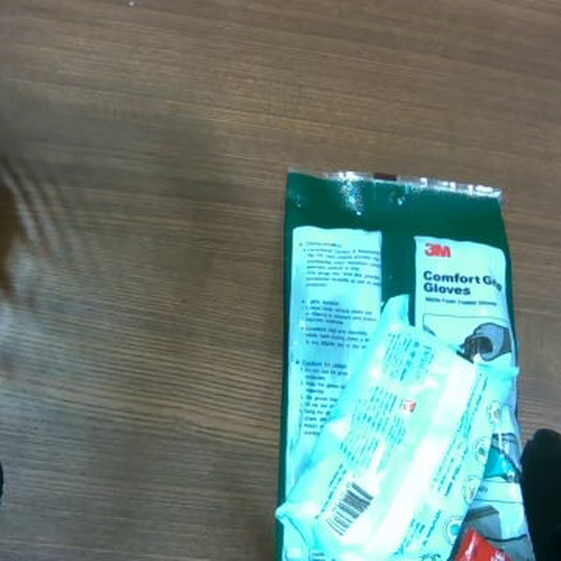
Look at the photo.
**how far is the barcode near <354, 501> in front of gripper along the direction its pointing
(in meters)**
Still 0.088 m.

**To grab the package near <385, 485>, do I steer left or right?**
I'm going with right.

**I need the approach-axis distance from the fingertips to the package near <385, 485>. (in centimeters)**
Roughly 9.1 cm.

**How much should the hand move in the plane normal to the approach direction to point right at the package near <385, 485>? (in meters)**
In the gripper's frame, pointing the fingers straight at the package near <385, 485> calls for a shift of 0.054 m to the right and 0.108 m down.

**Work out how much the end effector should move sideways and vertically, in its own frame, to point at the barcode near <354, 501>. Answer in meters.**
Shift 0.040 m to the right and 0.114 m down.

